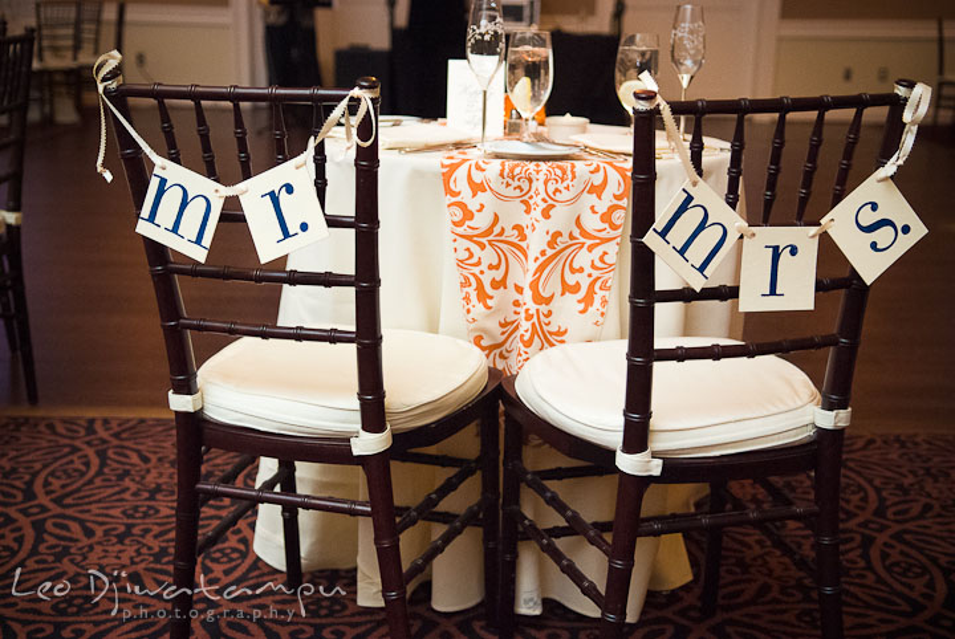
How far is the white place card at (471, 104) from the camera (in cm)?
190.6
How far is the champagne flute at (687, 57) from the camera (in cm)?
181.5
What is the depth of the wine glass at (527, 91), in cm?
164.6
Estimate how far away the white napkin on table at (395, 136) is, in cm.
177.1
